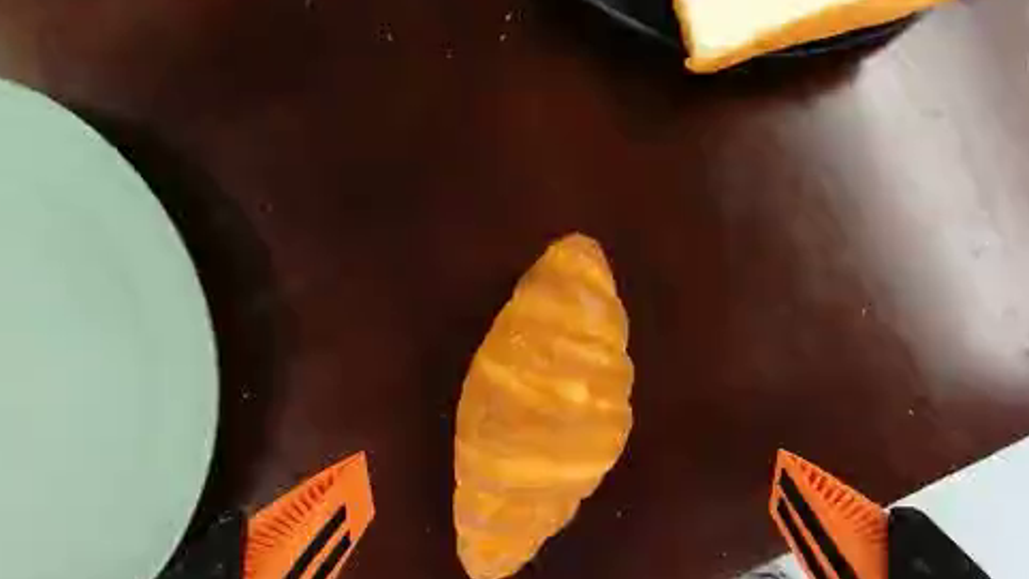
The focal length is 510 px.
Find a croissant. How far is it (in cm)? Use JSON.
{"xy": [543, 415], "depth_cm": 18.1}
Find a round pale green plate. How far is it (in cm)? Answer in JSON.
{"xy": [41, 374], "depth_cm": 21.3}
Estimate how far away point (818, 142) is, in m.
0.23
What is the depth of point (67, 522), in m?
0.22
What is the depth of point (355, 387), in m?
0.23
